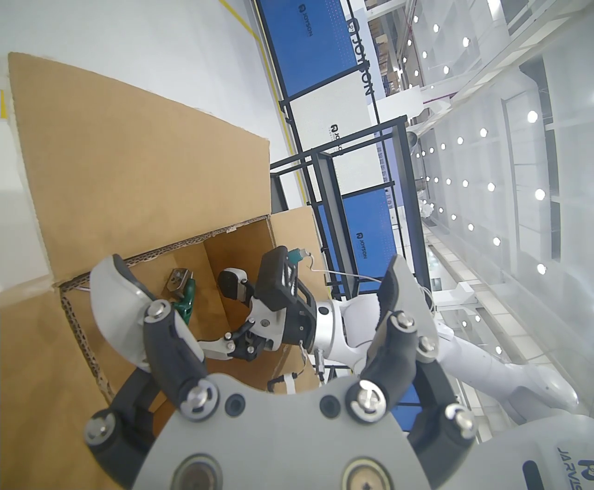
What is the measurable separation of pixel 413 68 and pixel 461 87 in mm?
1098

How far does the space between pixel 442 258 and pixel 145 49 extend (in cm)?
641.1

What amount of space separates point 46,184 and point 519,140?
6.018m

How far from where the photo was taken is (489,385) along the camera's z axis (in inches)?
17.33

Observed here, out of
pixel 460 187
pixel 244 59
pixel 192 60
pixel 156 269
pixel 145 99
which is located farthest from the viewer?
pixel 460 187

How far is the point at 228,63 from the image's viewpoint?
188.2 centimetres

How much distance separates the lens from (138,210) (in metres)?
0.153

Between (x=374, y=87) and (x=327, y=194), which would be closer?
(x=327, y=194)

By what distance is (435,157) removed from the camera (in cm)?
529.8

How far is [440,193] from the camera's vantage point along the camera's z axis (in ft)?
18.068

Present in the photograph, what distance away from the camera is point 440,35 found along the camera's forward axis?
13.344 feet

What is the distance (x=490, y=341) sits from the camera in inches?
172.45

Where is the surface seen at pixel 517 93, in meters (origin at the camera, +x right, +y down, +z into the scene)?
(4.190, -2.778, 3.516)

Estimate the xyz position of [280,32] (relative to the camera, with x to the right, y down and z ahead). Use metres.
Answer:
(-0.046, -2.680, 2.607)

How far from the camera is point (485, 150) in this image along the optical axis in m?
4.350

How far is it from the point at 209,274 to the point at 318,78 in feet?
10.238

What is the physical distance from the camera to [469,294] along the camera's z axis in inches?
183.16

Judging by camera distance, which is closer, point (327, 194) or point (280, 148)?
point (327, 194)

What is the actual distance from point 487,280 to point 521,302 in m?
0.809

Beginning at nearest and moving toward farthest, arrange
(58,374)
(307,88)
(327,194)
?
(58,374), (327,194), (307,88)

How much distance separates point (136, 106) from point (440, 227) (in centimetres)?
695.1

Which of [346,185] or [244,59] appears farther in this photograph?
[346,185]

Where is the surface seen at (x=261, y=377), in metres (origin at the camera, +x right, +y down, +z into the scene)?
(-0.034, 0.190, 0.325)
